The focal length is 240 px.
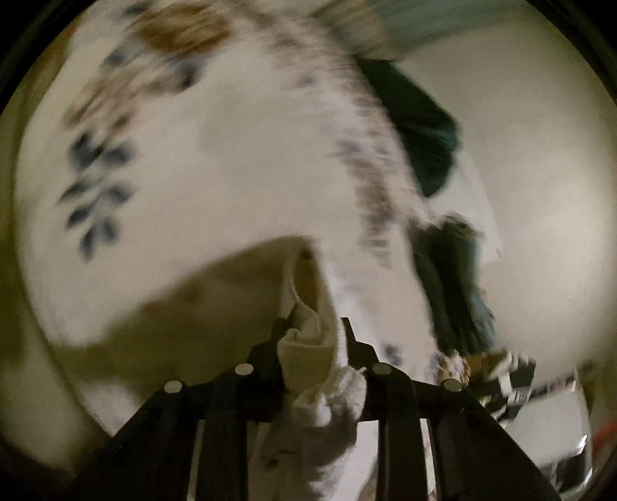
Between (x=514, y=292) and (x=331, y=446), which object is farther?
(x=514, y=292)

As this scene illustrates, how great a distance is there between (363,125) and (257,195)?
456mm

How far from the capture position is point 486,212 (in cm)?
148.6

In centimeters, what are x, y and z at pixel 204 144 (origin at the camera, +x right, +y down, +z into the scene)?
(-7.8, -8.5, 14.7)

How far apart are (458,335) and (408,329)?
0.246m

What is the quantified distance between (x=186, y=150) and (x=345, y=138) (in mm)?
295

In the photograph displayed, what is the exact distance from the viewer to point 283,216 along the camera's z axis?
0.627 ft

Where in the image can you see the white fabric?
(319, 369)

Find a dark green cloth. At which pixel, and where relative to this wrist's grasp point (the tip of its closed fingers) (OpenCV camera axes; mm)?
[423, 126], offset (542, -684, 793)

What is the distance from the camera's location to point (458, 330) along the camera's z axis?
0.459 m

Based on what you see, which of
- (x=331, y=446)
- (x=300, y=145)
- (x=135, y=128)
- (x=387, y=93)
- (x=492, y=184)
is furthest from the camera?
(x=492, y=184)

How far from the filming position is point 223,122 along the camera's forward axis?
164 mm

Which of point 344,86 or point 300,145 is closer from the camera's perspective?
point 300,145

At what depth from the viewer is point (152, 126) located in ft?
0.380

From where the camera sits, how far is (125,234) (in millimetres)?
97

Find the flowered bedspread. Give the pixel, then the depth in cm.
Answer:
(193, 154), 13.8 cm

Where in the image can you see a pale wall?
[540,115]

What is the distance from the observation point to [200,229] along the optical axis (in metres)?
0.132

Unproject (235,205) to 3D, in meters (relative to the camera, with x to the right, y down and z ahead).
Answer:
(-0.053, -0.039, 0.158)

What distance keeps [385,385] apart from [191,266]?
0.113 m

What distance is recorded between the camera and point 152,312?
0.100 meters
